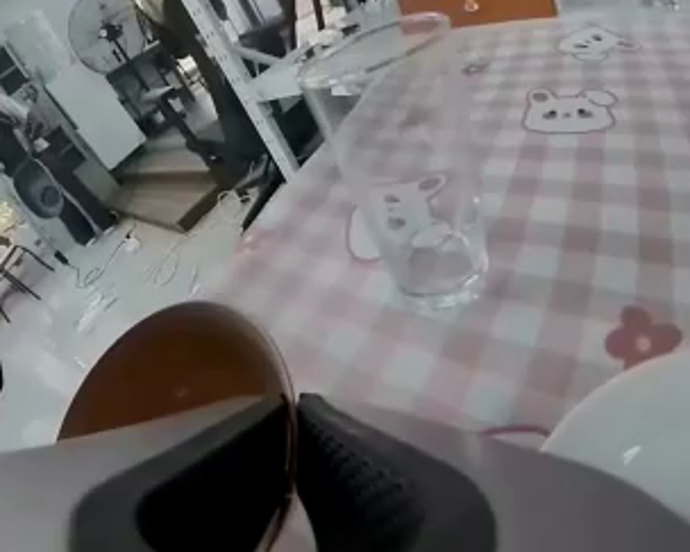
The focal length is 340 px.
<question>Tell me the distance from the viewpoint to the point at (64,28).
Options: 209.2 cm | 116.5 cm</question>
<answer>209.2 cm</answer>
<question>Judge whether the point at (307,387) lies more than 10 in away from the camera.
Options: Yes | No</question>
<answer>No</answer>
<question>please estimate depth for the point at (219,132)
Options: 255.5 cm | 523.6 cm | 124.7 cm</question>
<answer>124.7 cm</answer>
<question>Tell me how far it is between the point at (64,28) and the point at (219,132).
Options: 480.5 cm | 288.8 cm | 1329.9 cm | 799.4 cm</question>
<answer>288.8 cm</answer>
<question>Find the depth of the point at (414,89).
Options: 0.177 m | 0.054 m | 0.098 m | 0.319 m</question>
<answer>0.098 m</answer>
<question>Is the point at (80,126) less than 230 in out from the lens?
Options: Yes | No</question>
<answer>Yes</answer>
